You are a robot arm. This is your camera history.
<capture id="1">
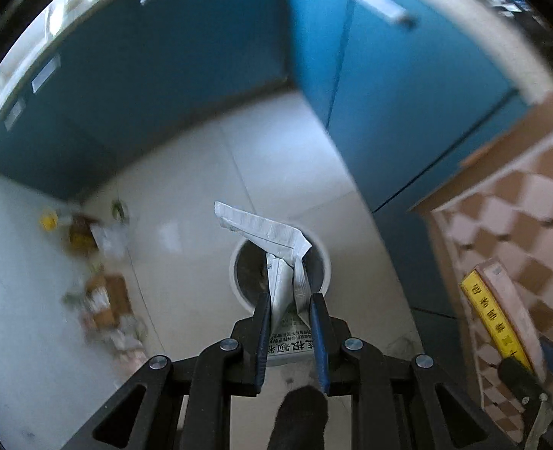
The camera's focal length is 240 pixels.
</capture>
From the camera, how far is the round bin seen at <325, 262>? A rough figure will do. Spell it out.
fifty-six centimetres

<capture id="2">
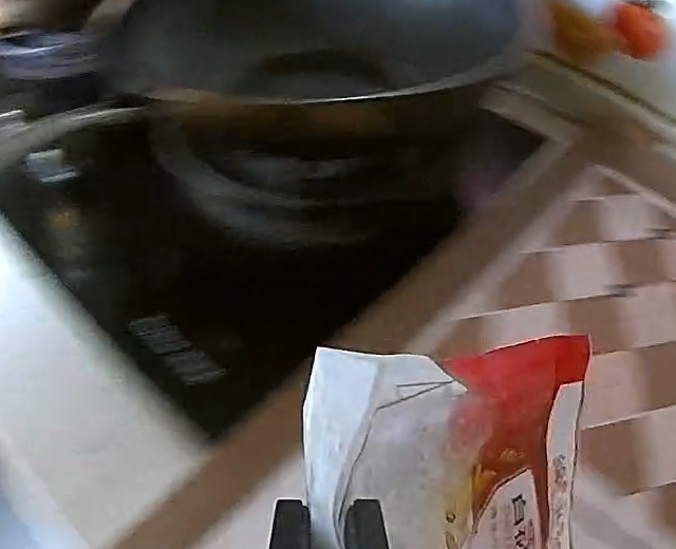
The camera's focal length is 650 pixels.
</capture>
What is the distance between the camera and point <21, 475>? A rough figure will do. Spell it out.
thirty-five centimetres

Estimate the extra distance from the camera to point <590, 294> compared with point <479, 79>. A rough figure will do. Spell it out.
six centimetres

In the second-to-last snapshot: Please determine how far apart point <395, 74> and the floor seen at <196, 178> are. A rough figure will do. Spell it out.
eighty-one centimetres

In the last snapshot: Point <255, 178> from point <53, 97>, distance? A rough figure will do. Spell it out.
thirty-one centimetres

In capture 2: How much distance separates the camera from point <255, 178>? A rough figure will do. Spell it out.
forty-five centimetres

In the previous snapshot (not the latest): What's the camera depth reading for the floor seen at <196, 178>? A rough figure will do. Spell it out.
ninety-one centimetres

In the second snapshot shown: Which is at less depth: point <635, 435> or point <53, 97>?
point <635, 435>

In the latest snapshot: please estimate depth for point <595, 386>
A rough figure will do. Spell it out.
thirty-seven centimetres

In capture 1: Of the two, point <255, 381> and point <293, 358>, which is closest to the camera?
point <255, 381>

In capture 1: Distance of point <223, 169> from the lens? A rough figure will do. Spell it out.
ninety-one centimetres

